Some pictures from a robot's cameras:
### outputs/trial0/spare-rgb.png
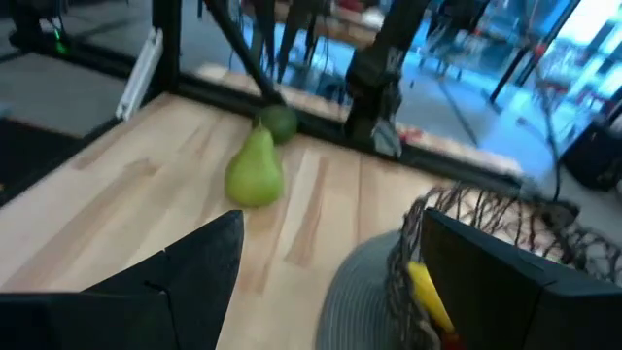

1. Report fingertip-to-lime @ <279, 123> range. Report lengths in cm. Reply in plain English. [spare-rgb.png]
The separation between the fingertips and the lime @ <279, 123> measures 40.8 cm.
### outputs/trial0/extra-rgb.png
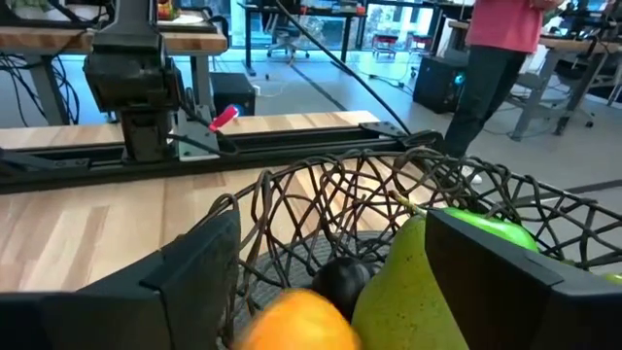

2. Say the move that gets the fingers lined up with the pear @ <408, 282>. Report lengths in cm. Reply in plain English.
The gripper is lined up with the pear @ <408, 282> once it moves 3.4 cm to the right and 4.0 cm down.
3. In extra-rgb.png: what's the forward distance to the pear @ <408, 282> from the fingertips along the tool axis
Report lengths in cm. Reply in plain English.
Counting only the direction the gripper points, the pear @ <408, 282> is ahead of the jaw tips by 2.0 cm.
